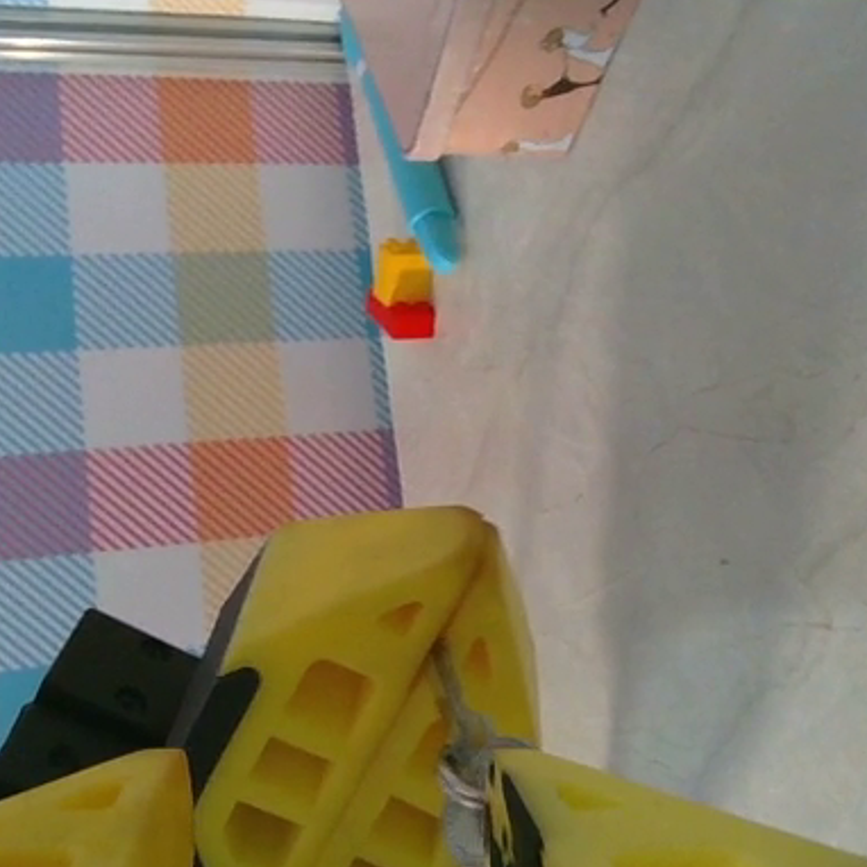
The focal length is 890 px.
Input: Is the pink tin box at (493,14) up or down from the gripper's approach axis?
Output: Up.
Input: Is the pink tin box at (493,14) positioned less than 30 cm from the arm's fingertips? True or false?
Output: False.
